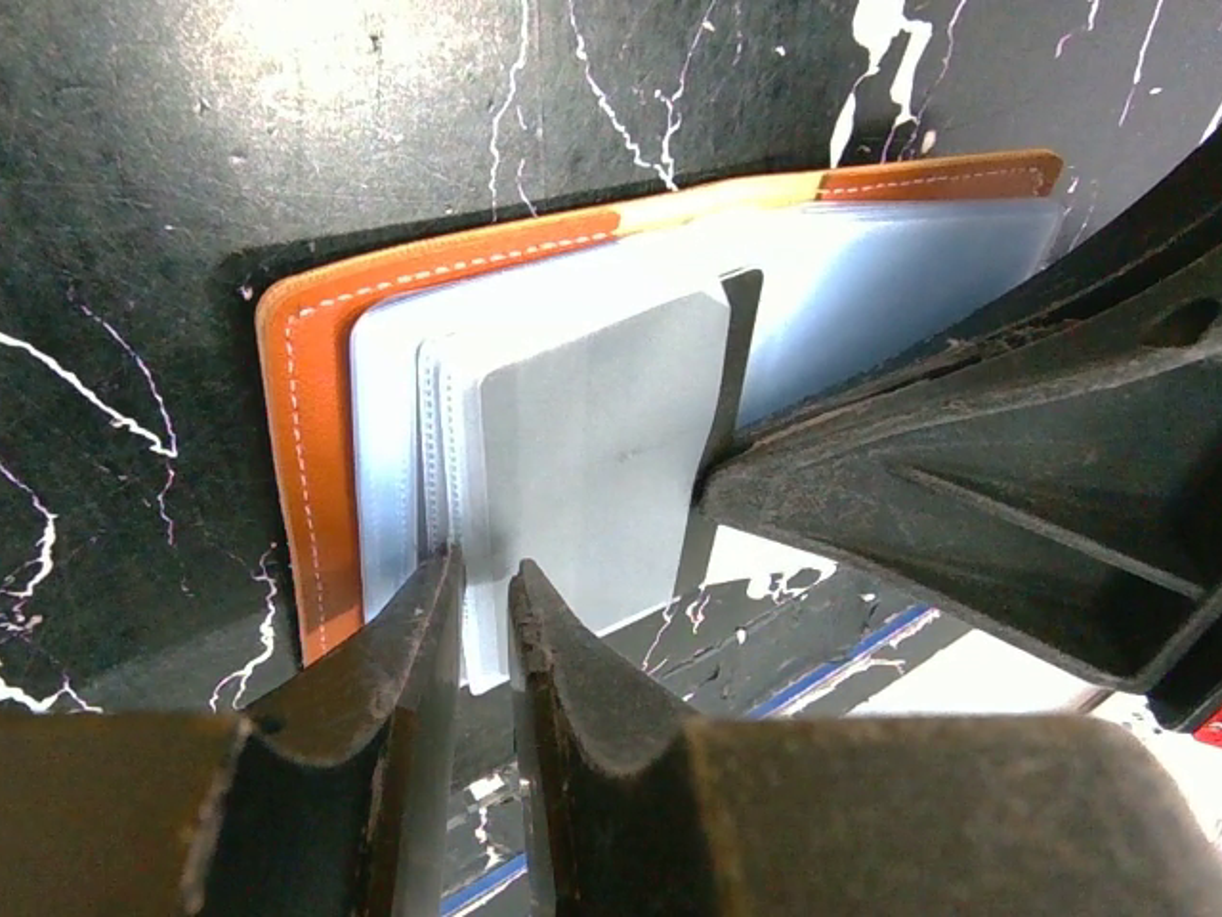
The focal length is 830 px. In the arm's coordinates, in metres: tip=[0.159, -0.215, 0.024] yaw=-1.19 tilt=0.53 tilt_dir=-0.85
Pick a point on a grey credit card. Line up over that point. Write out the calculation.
Grey credit card: pixel (592, 447)
Going straight down, the gripper lands at: (477, 564)
Error right in the picture ≈ 0.023 m
Error up in the picture ≈ 0.018 m
Picture right, in the arm's axes = (cos(yaw), sin(yaw)) = (cos(-1.19), sin(-1.19)) = (0.372, -0.928)
Picture up, in the arm's axes = (-sin(yaw), cos(yaw)) = (0.928, 0.372)
Move = error right × picture right + error up × picture up = 0.023 × (0.372, -0.928) + 0.018 × (0.928, 0.372) = (0.025, -0.015) m
Goal = tip + move = (0.159, -0.215) + (0.025, -0.015) = (0.184, -0.230) m
Distance to move = √(0.025² + (-0.015)²) = 0.029 m
Lined up already (within 0.02 m)? 0.029 ≥ 0.02, so no
